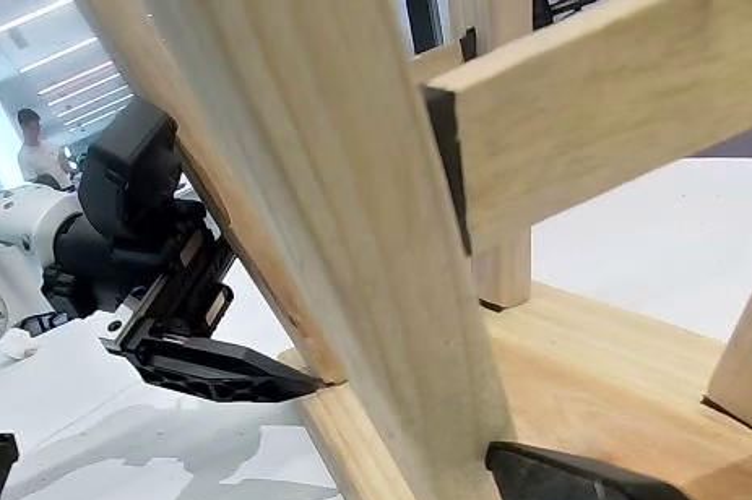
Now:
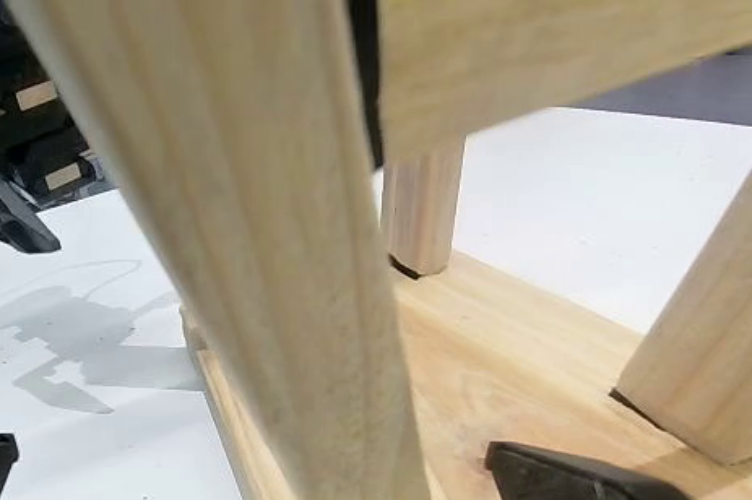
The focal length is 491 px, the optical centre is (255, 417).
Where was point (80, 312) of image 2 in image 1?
[115, 421]
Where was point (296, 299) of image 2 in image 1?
moved
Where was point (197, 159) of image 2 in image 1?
moved
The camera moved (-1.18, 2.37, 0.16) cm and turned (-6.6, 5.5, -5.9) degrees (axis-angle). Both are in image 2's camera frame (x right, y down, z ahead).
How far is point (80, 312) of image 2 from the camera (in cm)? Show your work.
Same point in image 1: (115, 421)
Lens distortion: small
Without the rotation = (115, 421) rotated by (6.6, -5.5, 5.9) degrees = (65, 346)
Shift in y = 346 - 312 = 34 px
Pixels from centre = 346 - 417 = -71 px
Depth = (focal length * move down - pixels from centre * move ahead) / shift = (491 * 2.37 - (-71) * 0.16) / 34 = (1163.67 - (-11.36)) / 34 = 1175.03 / 34 = 34.6 cm
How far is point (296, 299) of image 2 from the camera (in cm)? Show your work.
Same point in image 1: it moved, so can't triangulate
Depth by eye: about 5.8 cm
